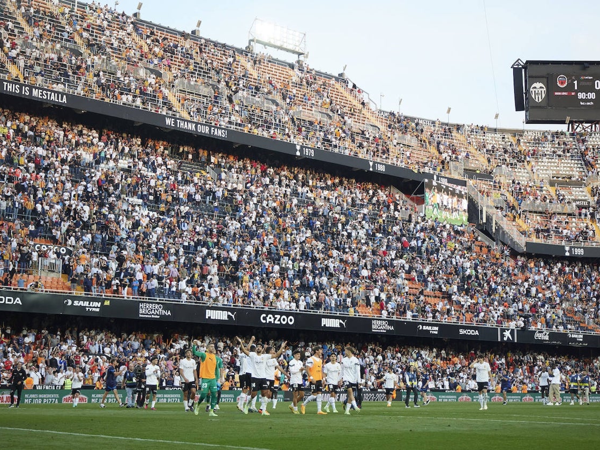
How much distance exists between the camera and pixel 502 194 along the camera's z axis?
62.3 m

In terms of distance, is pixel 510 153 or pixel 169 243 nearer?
pixel 169 243

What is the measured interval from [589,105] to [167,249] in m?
40.3

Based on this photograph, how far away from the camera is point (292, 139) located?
168ft

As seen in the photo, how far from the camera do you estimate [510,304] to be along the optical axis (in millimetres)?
51727

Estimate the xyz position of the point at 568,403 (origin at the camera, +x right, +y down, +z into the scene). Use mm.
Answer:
(14153, 9384, 41730)

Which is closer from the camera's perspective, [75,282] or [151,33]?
[75,282]

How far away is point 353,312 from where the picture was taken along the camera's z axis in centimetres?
4419

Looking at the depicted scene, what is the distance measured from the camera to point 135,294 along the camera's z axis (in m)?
36.6

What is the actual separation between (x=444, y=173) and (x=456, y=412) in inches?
1394

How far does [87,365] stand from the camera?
111 feet

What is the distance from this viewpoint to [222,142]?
4958 centimetres

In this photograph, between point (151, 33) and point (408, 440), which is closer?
point (408, 440)

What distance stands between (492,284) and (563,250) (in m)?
8.79

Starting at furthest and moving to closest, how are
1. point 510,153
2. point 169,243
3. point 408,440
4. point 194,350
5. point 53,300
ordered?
1. point 510,153
2. point 169,243
3. point 53,300
4. point 194,350
5. point 408,440

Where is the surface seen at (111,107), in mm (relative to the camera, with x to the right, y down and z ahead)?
(-10212, -6377, 42717)

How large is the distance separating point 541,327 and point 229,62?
27569mm

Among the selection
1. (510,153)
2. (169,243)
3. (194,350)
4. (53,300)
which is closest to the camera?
(194,350)

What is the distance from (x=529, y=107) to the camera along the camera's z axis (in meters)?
63.3

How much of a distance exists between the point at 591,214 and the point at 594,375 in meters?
14.9

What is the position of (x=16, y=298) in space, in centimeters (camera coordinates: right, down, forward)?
(-1179, 306, 3270)

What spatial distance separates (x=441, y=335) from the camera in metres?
46.8

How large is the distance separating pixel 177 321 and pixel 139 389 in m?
13.0
